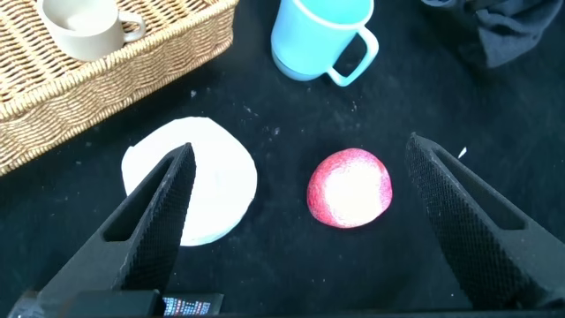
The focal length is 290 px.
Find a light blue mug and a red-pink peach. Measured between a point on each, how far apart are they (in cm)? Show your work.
Light blue mug: at (319, 35), depth ≈ 24.0 cm
Red-pink peach: at (350, 187), depth ≈ 22.5 cm
Offset in the image plane ≈ 12.9 cm
Depth offset = 24.0 - 22.5 = 1.5 cm
Distance = √(offset in the image plane² + depth offset²) = √(12.9² + 1.5²) = 13.0 cm
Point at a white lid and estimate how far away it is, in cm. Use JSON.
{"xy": [221, 184], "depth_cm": 23.1}
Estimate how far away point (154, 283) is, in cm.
7.8
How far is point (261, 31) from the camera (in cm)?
32.1
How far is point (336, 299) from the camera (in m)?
0.251
